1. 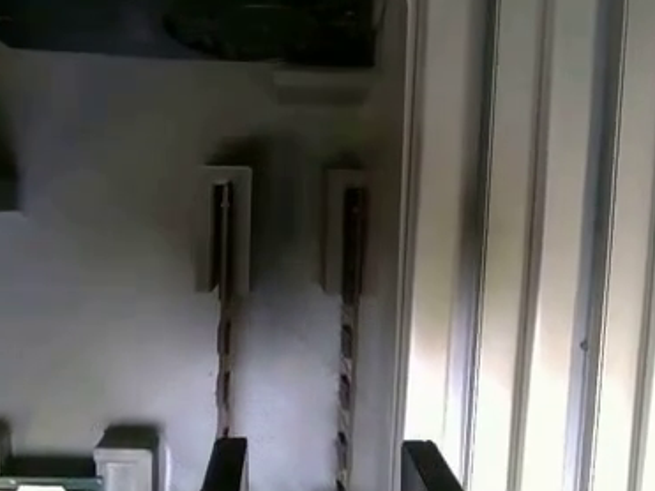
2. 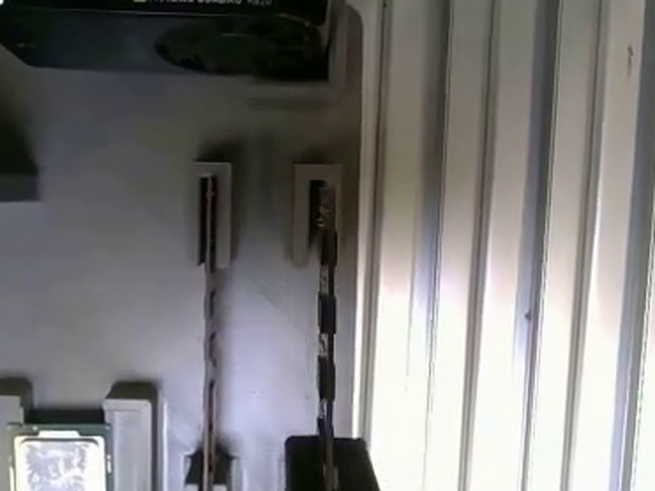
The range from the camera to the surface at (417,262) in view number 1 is 0.22 meters.
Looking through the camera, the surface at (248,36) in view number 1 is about 0.17 meters away.
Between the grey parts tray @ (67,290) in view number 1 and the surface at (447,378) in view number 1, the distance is 0.12 meters.
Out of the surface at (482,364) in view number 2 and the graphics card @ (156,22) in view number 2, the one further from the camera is the surface at (482,364) in view number 2.
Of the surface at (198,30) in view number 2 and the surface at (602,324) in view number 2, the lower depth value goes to the surface at (198,30) in view number 2.
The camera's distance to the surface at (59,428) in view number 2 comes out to 0.24 meters.
